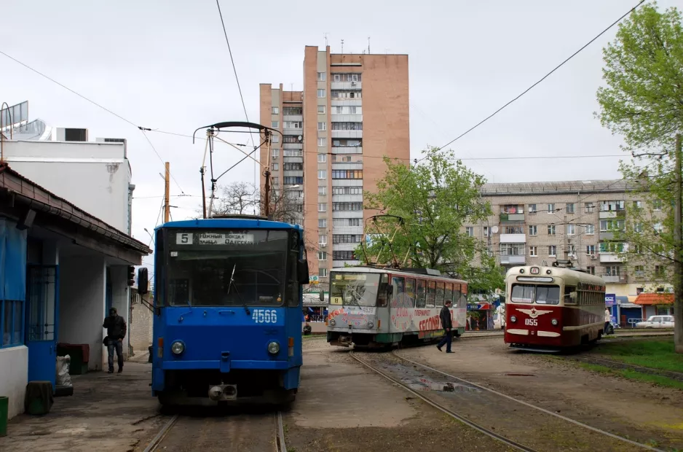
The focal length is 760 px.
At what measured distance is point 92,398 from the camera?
13.7m

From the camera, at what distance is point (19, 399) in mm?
11539

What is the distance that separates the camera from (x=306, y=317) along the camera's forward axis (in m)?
63.9

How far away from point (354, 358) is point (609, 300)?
5374 centimetres

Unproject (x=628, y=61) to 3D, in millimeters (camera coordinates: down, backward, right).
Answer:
(-5156, -23828, 9021)

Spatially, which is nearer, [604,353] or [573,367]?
[573,367]

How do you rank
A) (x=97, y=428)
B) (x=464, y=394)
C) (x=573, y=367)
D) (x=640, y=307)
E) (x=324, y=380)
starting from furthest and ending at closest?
(x=640, y=307), (x=573, y=367), (x=324, y=380), (x=464, y=394), (x=97, y=428)

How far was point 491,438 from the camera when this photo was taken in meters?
9.23

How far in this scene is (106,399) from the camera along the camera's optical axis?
13.5 metres

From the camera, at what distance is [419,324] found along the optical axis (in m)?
31.3

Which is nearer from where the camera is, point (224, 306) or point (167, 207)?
point (224, 306)

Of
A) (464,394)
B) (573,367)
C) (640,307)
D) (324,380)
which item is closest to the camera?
(464,394)

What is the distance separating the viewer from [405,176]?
51.8 metres

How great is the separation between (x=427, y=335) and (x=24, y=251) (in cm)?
2301

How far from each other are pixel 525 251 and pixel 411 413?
216ft

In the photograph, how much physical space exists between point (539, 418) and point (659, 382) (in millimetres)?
6934

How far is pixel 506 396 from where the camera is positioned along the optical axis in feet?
44.7

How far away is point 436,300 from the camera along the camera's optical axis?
33438 millimetres

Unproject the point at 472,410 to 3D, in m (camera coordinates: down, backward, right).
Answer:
(2.86, -11.81, 2.05)

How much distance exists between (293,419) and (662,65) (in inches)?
636

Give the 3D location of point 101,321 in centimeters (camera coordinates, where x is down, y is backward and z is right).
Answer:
(258, -2041, -645)

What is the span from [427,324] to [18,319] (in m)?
22.6

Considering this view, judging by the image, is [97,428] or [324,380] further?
[324,380]
